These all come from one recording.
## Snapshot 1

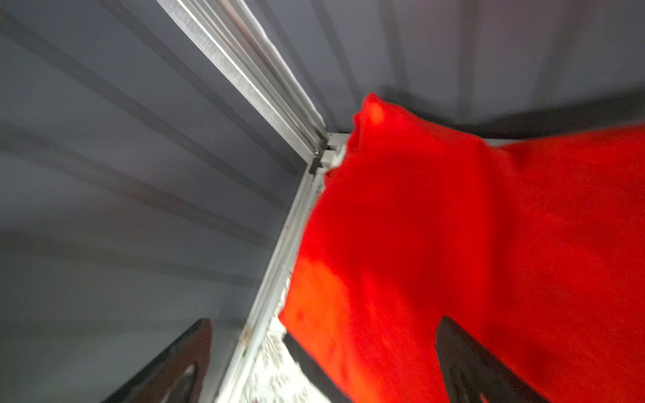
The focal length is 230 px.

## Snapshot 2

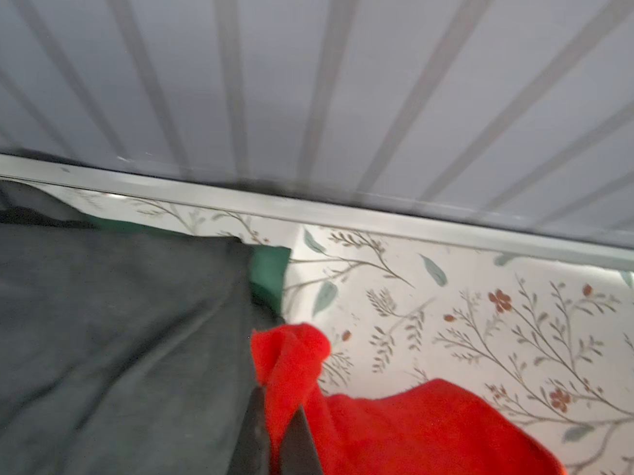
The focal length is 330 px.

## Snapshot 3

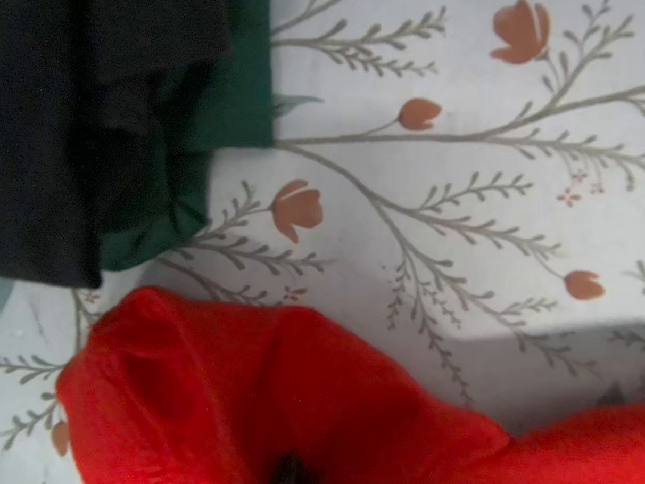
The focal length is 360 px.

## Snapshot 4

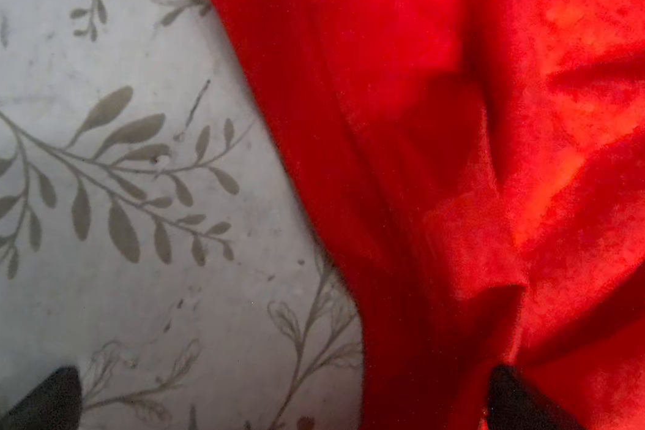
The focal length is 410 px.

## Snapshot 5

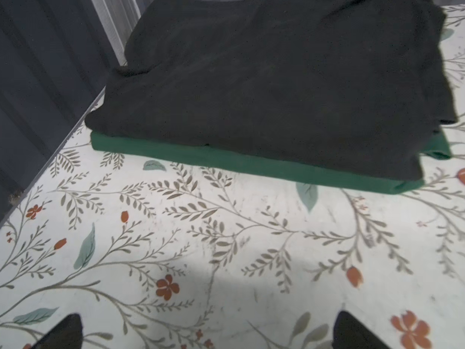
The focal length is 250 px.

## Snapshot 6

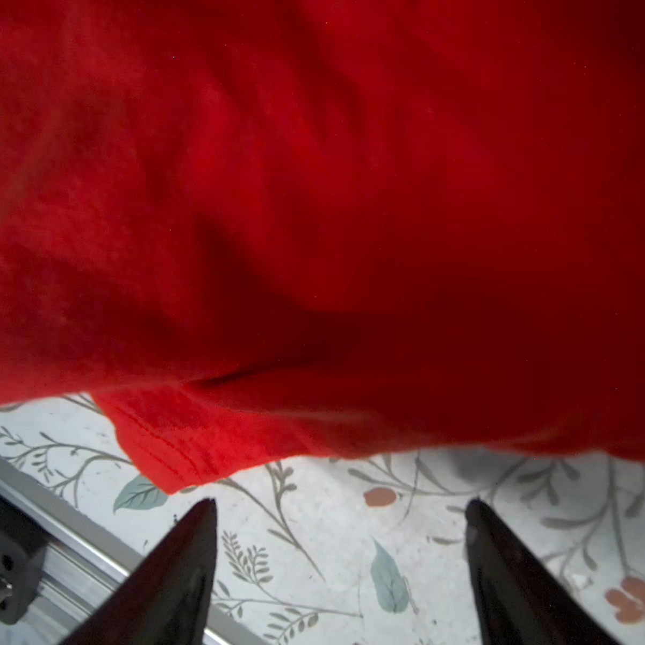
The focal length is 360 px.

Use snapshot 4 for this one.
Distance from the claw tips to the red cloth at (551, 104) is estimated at 11 centimetres.
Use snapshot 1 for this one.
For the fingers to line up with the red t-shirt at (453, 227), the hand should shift 9 centimetres to the right.
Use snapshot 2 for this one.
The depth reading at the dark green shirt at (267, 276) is 24 centimetres.
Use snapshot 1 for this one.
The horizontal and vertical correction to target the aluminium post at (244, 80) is 9 centimetres to the left and 9 centimetres up.
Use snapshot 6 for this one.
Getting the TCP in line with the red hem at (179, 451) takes 5 centimetres to the left and 0 centimetres up.
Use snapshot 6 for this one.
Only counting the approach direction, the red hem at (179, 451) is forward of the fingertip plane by 2 centimetres.
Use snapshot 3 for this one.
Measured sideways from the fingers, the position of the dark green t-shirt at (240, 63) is 2 centimetres to the left.
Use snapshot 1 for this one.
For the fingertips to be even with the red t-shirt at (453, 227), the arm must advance 7 centimetres.
